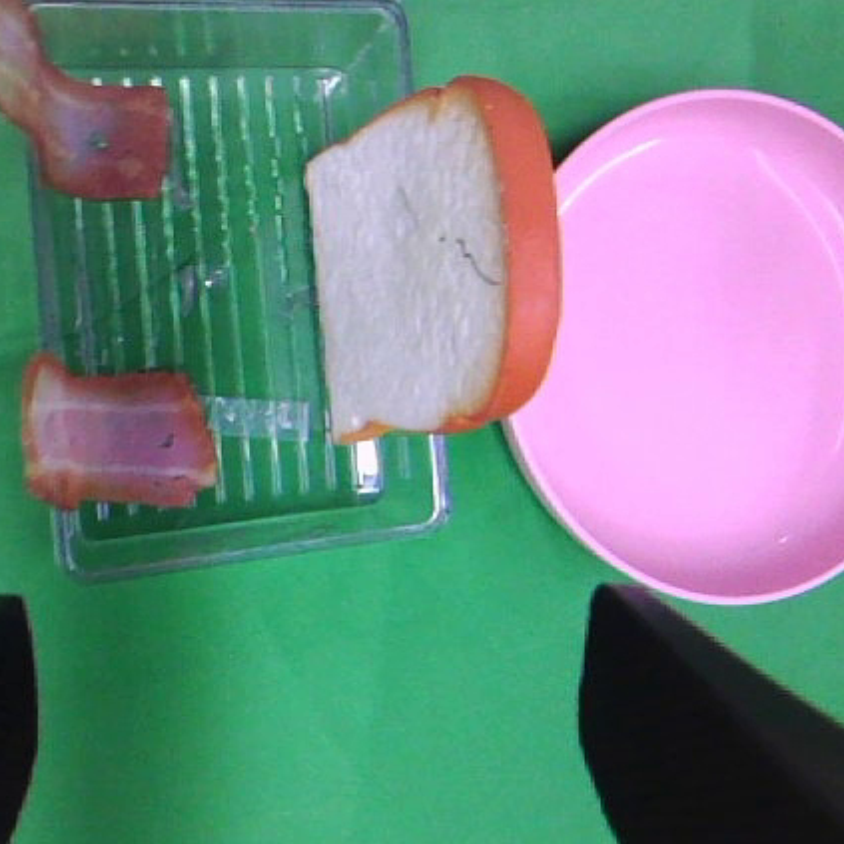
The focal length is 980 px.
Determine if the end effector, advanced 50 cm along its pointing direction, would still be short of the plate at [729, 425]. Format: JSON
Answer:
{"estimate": false}
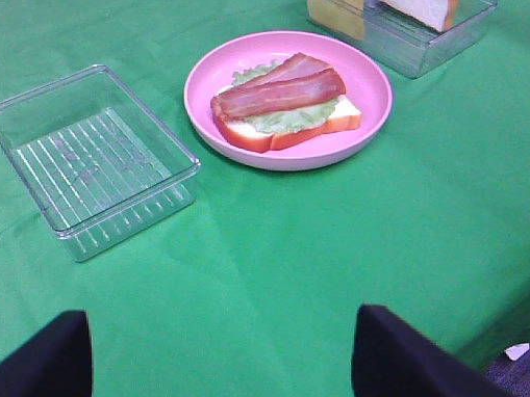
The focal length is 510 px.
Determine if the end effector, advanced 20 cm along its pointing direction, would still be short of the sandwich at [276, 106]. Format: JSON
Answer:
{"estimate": true}
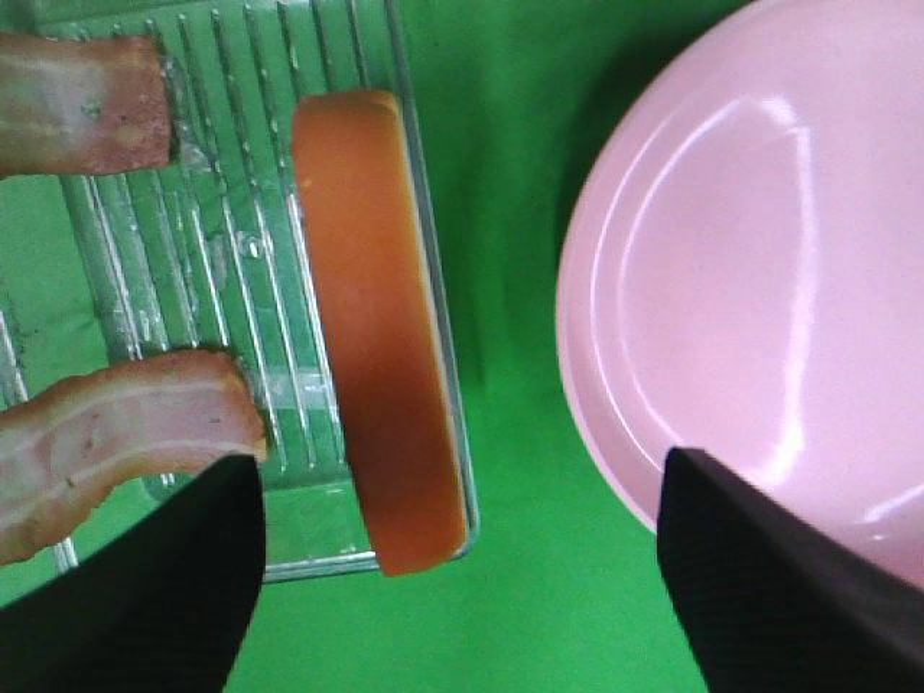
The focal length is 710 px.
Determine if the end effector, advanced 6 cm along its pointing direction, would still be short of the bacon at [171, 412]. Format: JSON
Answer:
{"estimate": true}
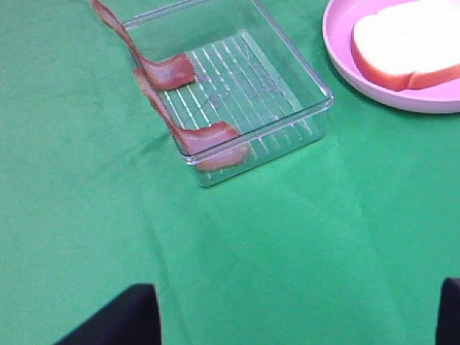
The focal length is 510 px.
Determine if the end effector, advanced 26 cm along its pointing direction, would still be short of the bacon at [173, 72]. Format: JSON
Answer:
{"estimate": true}
